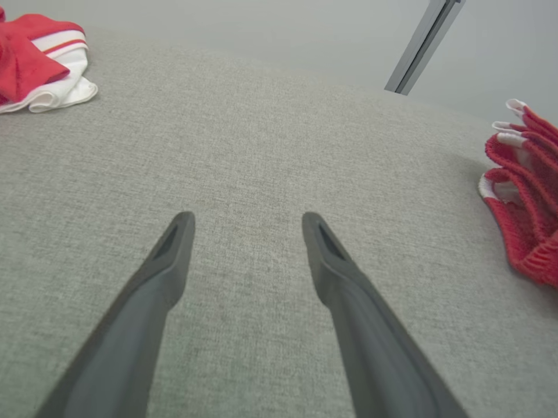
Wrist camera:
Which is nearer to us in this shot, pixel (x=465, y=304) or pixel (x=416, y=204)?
Pixel (x=465, y=304)
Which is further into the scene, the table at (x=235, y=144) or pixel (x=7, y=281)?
The table at (x=235, y=144)
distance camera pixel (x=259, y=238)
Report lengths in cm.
About 15.9cm
